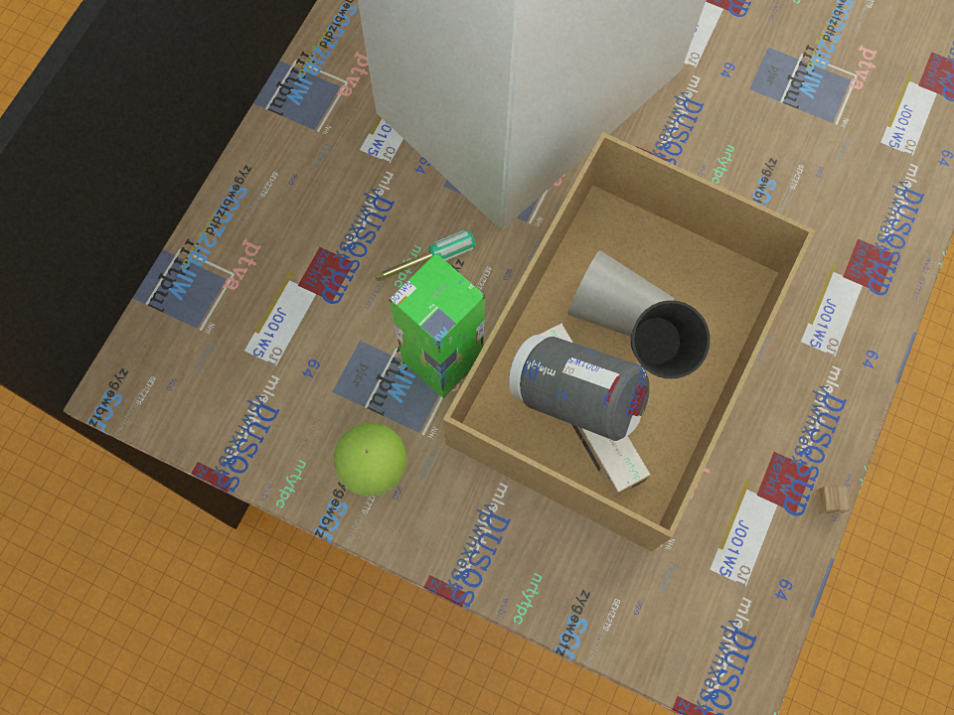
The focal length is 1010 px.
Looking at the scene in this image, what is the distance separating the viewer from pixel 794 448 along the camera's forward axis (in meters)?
1.161

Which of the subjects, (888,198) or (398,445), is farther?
(888,198)

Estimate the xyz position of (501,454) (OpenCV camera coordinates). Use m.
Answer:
(0.025, 0.101, 1.057)

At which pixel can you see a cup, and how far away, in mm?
(670, 340), 1121 mm

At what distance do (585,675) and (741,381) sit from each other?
1.095 m

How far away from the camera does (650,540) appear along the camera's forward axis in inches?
42.28

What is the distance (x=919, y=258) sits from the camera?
123.3cm

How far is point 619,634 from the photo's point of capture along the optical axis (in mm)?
1098

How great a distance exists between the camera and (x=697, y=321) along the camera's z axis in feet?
3.482

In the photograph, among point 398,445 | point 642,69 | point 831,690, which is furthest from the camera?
point 831,690

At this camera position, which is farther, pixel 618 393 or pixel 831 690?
pixel 831 690

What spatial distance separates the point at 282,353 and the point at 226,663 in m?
1.026

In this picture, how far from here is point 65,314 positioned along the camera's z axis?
108.3 centimetres

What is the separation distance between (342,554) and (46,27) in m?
1.452

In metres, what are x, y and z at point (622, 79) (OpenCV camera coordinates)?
(0.167, -0.319, 1.161)

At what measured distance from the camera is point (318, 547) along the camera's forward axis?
204.6 centimetres

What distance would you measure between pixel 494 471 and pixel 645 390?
205 millimetres

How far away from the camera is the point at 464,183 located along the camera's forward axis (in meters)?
1.221
